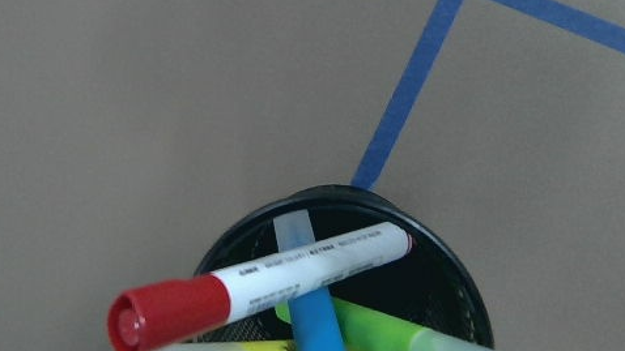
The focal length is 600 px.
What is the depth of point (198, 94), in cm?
28.1
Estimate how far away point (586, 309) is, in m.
0.249
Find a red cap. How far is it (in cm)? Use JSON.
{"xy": [164, 313], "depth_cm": 13.5}
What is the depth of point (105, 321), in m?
0.280
